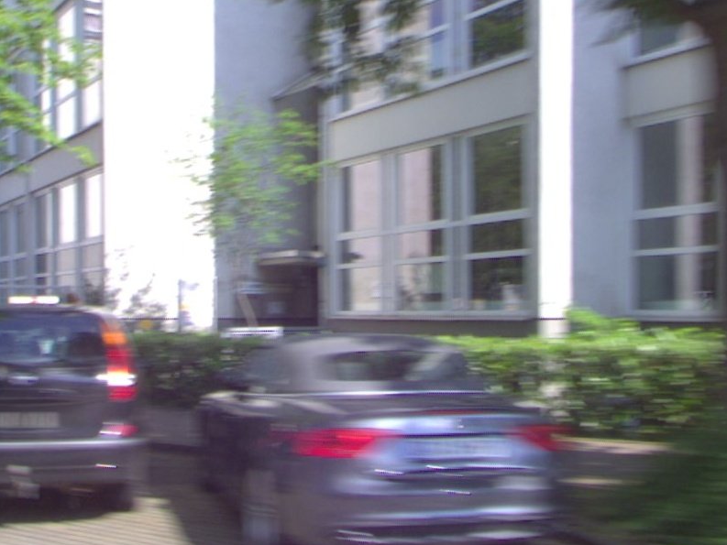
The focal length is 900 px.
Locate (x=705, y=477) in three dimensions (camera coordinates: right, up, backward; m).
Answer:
(2.17, -1.27, -5.93)

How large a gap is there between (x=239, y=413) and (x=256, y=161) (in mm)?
10162

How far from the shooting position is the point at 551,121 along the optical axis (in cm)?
1346

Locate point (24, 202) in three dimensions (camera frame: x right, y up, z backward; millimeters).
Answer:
(-8632, 1715, -22261)

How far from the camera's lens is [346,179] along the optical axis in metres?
18.0

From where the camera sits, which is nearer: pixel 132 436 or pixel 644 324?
pixel 132 436

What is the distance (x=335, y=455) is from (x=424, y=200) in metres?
14.6

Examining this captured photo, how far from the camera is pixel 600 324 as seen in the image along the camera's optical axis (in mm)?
12002

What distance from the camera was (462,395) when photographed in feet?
17.9

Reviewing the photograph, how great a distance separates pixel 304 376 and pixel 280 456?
84 cm

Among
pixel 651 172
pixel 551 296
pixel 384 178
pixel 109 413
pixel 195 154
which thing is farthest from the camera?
pixel 195 154

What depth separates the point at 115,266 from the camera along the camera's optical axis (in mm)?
17085

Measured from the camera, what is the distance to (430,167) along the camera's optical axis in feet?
61.3

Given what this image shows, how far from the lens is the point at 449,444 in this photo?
494 cm

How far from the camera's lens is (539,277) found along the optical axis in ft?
43.8

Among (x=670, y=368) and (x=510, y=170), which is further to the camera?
(x=510, y=170)

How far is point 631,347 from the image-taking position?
420 inches

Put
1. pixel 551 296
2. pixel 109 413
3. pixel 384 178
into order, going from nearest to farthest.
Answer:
pixel 109 413
pixel 551 296
pixel 384 178

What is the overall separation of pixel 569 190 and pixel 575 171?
0.31 m

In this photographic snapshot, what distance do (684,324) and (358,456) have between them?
9.67m

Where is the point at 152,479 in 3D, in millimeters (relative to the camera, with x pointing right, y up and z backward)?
(-2082, -1959, -8645)

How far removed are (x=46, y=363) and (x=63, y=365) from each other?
0.14 meters

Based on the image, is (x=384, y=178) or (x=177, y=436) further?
(x=384, y=178)
